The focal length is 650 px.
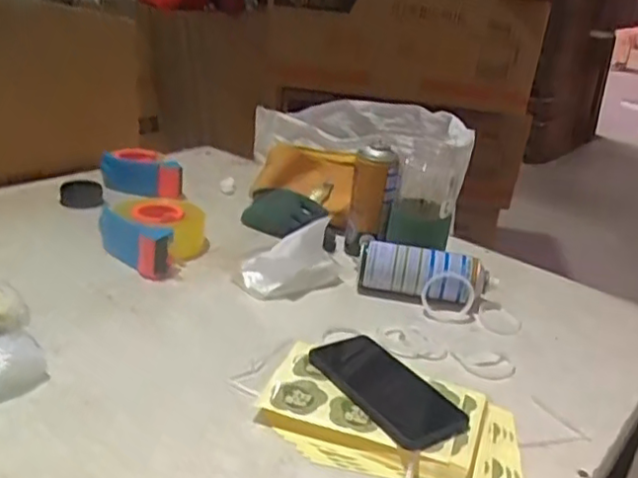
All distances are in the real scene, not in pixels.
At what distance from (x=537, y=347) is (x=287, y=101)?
59.77 inches

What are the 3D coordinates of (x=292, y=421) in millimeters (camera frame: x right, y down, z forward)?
(-25, 171, 613)

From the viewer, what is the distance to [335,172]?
1.140m

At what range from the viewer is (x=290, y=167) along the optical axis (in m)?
1.180

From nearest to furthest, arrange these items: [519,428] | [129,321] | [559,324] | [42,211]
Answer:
[519,428]
[129,321]
[559,324]
[42,211]

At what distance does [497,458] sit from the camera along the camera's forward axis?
2.002ft

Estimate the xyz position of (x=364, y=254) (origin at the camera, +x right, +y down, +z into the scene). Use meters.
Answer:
(0.062, 0.021, 0.875)

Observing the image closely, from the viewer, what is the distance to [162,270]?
881mm

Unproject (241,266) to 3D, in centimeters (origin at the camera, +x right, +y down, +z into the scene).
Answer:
(-10.9, 3.8, 91.5)

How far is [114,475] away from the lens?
55.5cm

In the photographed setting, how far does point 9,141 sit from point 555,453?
1.381m

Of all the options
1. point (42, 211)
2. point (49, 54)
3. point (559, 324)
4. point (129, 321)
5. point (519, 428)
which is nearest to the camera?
point (519, 428)

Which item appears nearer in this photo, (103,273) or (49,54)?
(103,273)

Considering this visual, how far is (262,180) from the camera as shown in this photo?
3.970ft

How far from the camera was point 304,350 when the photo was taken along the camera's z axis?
708 millimetres

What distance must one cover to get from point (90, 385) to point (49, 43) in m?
1.013

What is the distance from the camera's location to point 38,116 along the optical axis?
1.495 meters

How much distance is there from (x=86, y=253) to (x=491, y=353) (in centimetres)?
57.5

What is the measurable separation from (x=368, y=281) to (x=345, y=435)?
0.321 m

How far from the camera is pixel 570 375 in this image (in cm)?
78.7

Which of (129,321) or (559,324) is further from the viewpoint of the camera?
(559,324)

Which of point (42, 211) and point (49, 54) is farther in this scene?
point (49, 54)

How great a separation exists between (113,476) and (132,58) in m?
1.053
